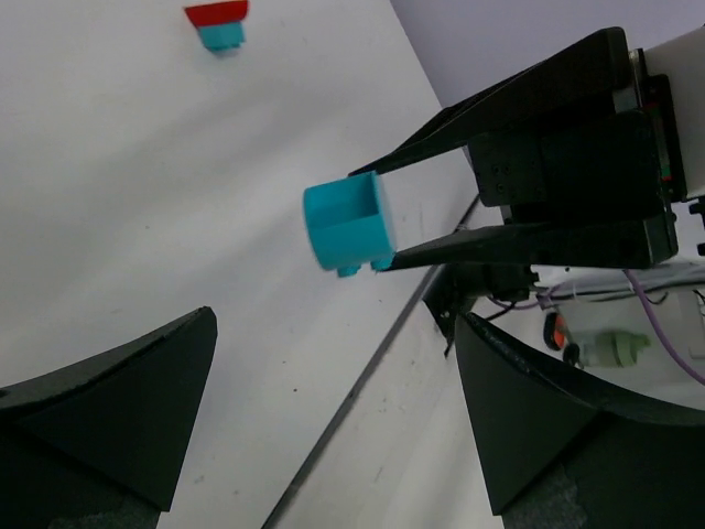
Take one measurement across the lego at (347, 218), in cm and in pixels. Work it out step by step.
True size ≈ 4.0 cm
Edge pixels: (339, 179), (359, 270)
Size in the image = √((359 - 339)² + (270 - 179)²) = 93 px
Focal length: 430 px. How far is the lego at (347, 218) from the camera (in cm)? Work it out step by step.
Depth = focal length · true size / size in the image = 430 · 4.0 / 93 = 18.5 cm
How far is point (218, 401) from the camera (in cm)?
39.5
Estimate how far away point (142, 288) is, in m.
0.364
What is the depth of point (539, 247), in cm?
19.2
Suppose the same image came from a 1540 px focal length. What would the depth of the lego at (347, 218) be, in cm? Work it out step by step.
Depth = focal length · true size / size in the image = 1540 · 4.0 / 93 = 66.2 cm
